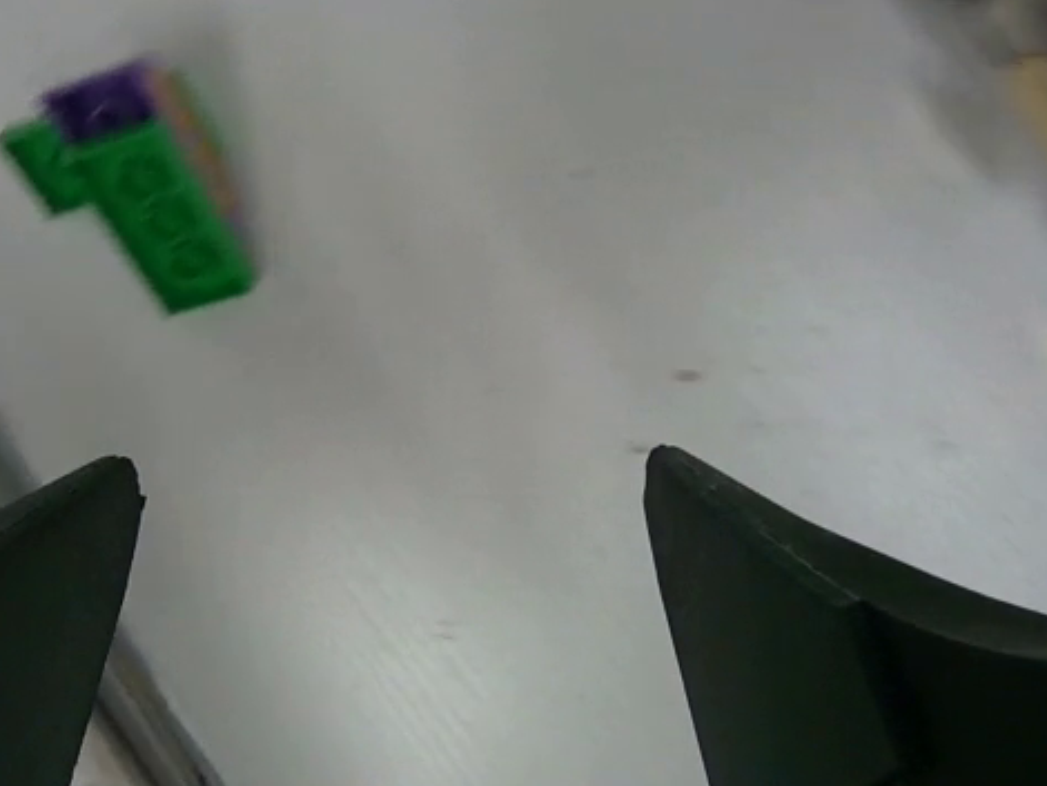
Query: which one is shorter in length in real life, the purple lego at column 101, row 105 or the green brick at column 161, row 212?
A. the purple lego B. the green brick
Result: A
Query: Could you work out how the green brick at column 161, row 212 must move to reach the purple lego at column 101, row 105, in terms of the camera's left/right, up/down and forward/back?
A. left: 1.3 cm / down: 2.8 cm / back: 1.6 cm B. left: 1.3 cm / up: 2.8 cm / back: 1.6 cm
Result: B
